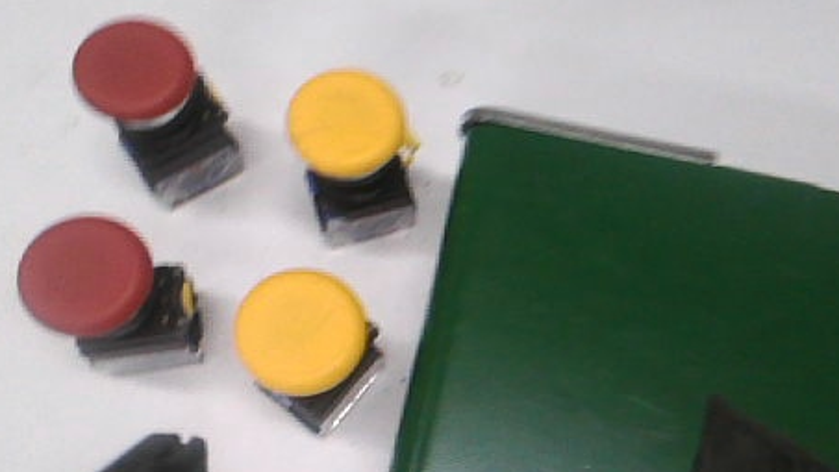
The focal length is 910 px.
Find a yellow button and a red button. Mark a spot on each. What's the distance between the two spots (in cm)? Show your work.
Yellow button: pixel (299, 321), depth: about 26.5 cm
Red button: pixel (86, 273), depth: about 26.9 cm
Gap across the image: about 6.4 cm
Depth gap = 26.9 - 26.5 = 0.4 cm
Straight-line distance = sqrt(gap across the image^2 + depth gap^2) = sqrt(6.4^2 + 0.4^2) = 6.4 cm
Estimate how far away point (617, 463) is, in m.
0.26
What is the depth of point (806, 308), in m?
0.28
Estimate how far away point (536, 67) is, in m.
0.38
